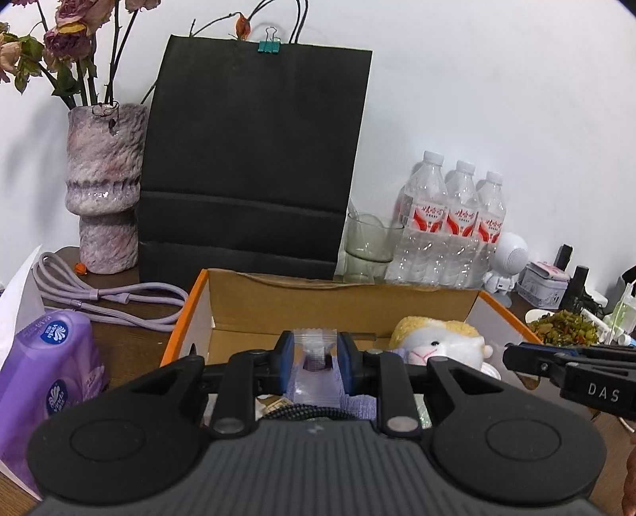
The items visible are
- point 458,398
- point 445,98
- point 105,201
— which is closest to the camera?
point 458,398

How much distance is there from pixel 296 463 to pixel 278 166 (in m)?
0.317

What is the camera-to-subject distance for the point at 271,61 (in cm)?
28.4

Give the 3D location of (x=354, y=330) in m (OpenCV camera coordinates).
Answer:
(0.043, 0.072, 0.326)

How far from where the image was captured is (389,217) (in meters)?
0.480

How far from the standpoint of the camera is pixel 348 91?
0.961 ft

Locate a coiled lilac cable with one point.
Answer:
(115, 295)

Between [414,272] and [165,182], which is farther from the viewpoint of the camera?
[414,272]

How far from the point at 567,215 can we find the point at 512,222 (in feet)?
0.634

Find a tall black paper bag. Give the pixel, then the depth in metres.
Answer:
(254,158), 0.318 metres

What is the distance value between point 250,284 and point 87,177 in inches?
10.30

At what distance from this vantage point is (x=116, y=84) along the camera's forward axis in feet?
1.109

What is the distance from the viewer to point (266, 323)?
30.7 centimetres

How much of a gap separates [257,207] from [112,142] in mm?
214

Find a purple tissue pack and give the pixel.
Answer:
[47,369]

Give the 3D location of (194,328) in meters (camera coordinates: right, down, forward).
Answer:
(-0.096, 0.049, 0.219)

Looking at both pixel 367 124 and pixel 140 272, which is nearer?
pixel 140 272

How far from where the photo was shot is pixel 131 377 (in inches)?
8.41

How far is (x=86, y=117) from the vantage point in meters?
0.252

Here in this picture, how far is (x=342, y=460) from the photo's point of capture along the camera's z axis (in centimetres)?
4.8
